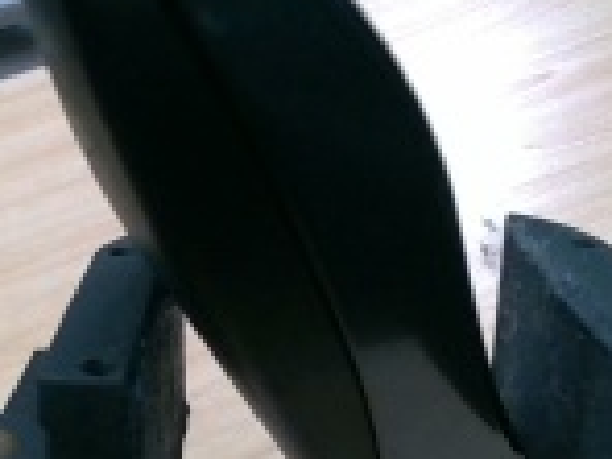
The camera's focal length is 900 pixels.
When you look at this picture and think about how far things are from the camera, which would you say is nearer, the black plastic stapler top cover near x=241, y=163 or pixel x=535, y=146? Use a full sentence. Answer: For the black plastic stapler top cover near x=241, y=163 versus pixel x=535, y=146, closer to the camera is the black plastic stapler top cover near x=241, y=163.
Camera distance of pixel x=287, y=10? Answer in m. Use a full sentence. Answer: The distance from the camera to pixel x=287, y=10 is 0.067 m.
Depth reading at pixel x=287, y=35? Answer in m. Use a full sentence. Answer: The depth of pixel x=287, y=35 is 0.068 m.
